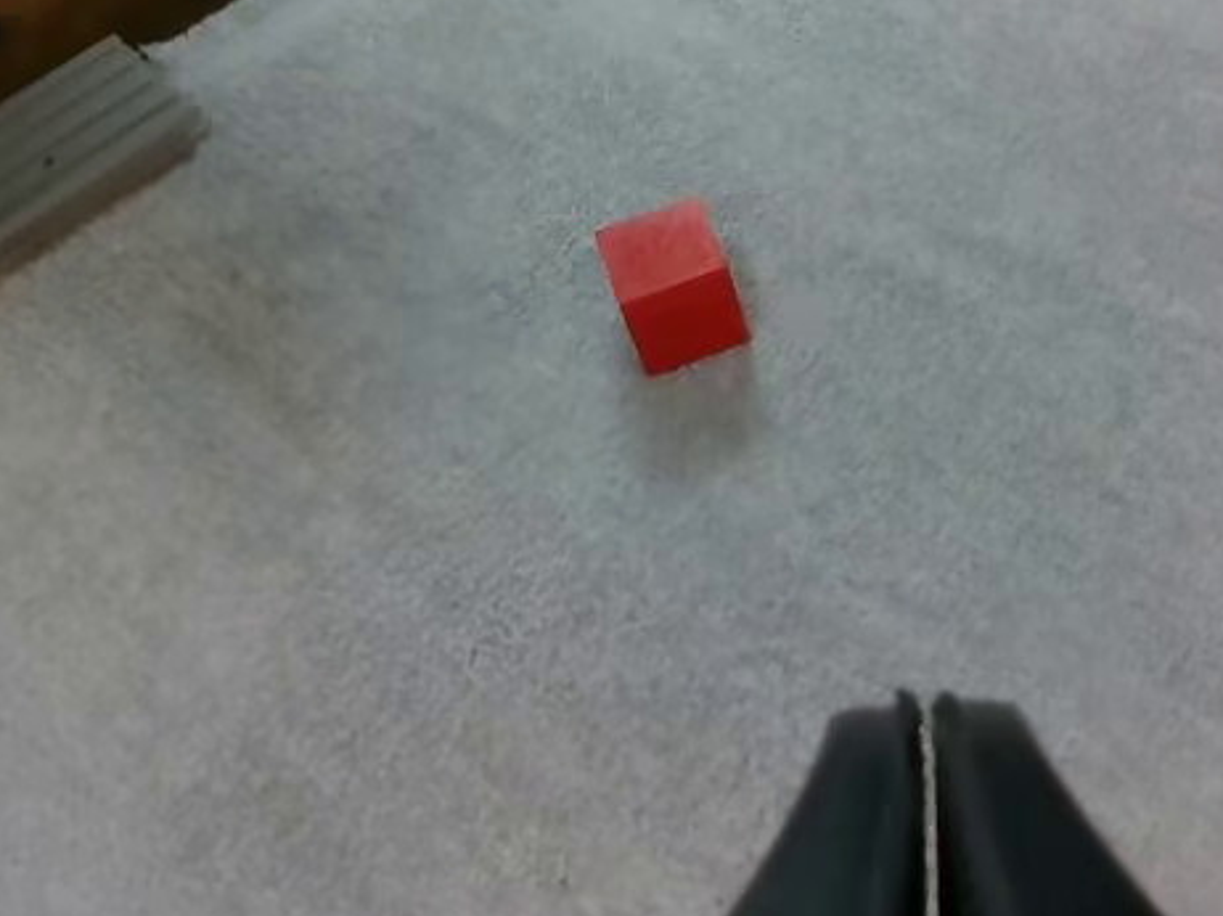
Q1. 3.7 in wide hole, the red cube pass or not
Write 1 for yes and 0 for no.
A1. 1

